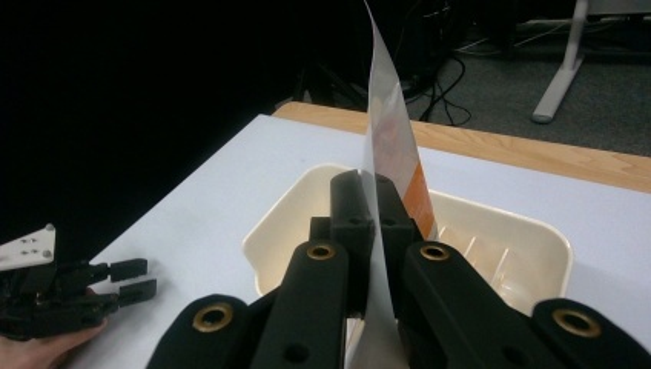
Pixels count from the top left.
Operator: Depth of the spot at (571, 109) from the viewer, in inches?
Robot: around 55.2 inches
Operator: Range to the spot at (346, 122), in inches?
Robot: around 23.5 inches
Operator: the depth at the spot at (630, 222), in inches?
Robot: around 12.4 inches
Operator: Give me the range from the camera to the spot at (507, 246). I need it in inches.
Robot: around 10.5 inches
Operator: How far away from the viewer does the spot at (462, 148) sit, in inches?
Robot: around 18.7 inches
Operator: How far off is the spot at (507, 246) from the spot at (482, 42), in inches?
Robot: around 82.5 inches
